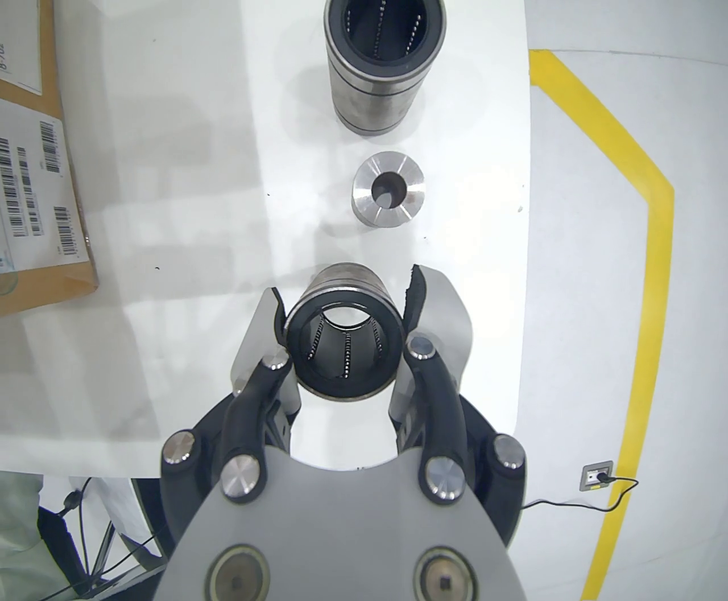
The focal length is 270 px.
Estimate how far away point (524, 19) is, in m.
0.159
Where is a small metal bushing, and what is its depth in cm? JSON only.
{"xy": [388, 192], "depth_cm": 14.3}
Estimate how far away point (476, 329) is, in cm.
20.8
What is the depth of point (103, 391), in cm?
22.2
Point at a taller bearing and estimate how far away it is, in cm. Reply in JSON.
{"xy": [383, 62], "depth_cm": 11.0}
